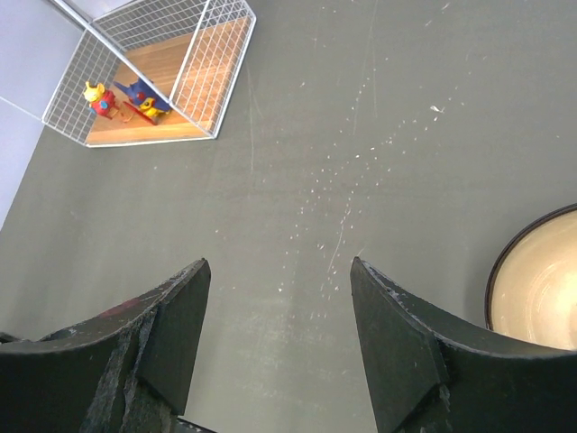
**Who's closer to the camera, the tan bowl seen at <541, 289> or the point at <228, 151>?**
The tan bowl seen at <541, 289> is nearer.

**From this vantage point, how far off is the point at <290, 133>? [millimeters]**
Approximately 396 millimeters.

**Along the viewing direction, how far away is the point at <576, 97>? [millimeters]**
Close to 267 millimeters.

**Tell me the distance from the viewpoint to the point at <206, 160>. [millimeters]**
The camera is 450 millimeters from the point at <206, 160>.

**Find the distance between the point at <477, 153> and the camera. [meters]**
0.289 meters, roughly.

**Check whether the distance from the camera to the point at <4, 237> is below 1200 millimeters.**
Yes.

